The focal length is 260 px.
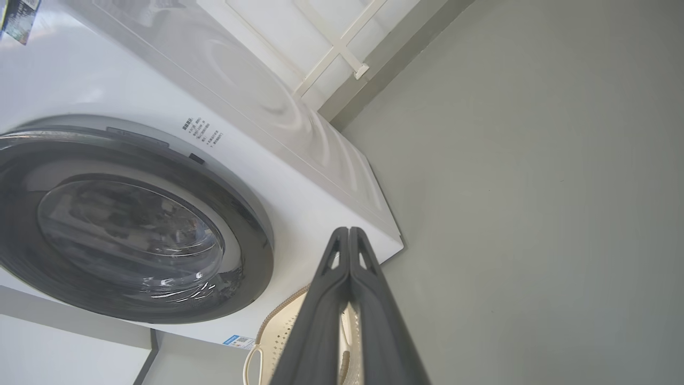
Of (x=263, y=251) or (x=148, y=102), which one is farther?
(x=263, y=251)

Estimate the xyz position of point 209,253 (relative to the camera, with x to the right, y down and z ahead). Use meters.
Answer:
(-0.270, 0.084, 0.539)

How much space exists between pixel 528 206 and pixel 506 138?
192 mm

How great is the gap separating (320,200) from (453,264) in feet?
0.992

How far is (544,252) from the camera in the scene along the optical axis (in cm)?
42.3

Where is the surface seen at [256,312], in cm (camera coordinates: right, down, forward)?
(-22.2, 26.5, 68.9)

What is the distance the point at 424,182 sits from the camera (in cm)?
70.7

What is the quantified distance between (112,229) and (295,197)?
0.341 m

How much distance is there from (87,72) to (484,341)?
684 millimetres

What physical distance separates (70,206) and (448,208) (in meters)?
0.724

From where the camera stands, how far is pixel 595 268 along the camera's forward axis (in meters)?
0.364

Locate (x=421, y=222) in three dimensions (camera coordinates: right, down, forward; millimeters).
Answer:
(201, 25, 646)

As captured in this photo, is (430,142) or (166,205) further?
(430,142)

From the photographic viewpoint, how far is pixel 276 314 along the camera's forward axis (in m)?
0.655

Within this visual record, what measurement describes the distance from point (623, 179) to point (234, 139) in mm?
608

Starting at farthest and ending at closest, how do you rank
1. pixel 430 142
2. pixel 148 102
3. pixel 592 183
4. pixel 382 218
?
pixel 430 142
pixel 382 218
pixel 592 183
pixel 148 102

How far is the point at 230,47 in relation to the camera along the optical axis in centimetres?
56.6

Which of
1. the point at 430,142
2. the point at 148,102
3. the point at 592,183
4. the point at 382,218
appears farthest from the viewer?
the point at 430,142

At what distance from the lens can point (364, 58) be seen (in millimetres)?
1260

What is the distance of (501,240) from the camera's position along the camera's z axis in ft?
1.592

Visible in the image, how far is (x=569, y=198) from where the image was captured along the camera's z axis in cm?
43.5

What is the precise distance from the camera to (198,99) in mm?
352

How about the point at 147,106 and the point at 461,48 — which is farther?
the point at 461,48
